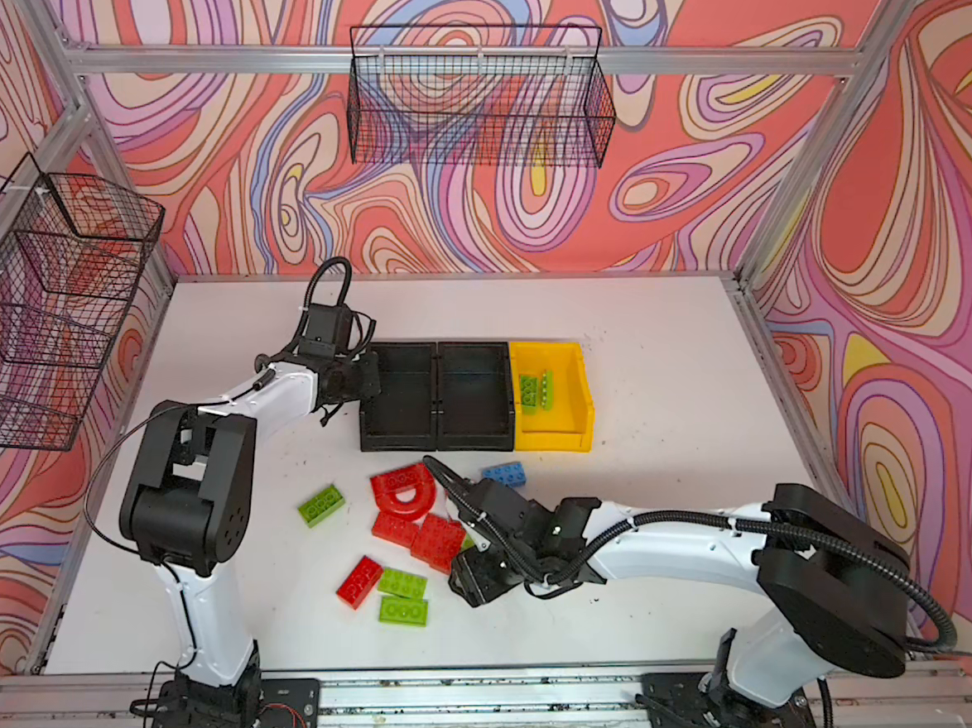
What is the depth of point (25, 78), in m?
0.854
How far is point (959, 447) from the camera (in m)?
0.771
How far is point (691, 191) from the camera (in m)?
1.149
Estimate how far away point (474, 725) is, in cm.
73.9
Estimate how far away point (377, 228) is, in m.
1.191
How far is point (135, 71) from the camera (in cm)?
95.3
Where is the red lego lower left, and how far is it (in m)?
(366, 572), 0.837 m
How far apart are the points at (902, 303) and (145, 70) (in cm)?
118.4
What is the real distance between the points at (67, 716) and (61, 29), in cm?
93.2
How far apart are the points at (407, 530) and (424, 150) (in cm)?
64.3
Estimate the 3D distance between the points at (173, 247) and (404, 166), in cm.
50.0
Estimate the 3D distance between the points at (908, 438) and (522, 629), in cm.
60.2
